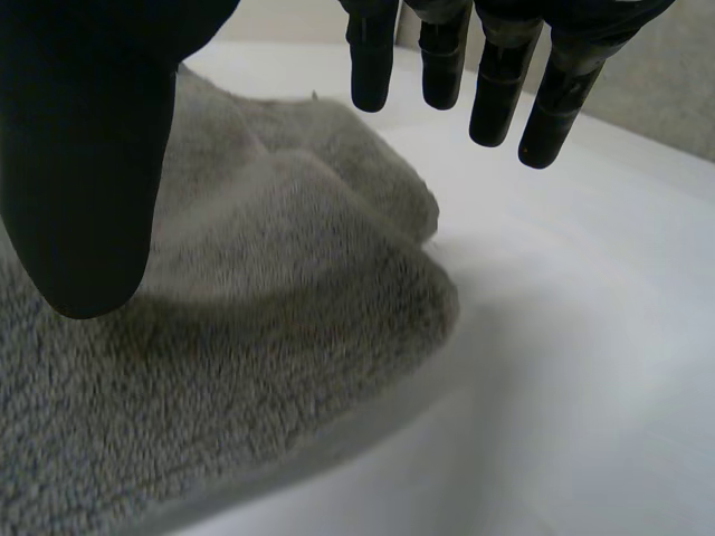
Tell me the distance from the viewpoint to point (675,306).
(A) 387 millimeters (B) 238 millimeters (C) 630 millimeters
(B)
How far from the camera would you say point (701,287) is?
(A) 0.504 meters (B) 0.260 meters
(B)
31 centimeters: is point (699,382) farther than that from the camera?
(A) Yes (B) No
(B)
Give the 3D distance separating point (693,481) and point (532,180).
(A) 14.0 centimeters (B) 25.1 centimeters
(B)
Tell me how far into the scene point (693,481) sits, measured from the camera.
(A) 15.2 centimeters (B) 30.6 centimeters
(A)
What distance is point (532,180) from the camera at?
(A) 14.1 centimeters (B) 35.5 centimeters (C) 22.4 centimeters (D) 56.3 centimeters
(B)
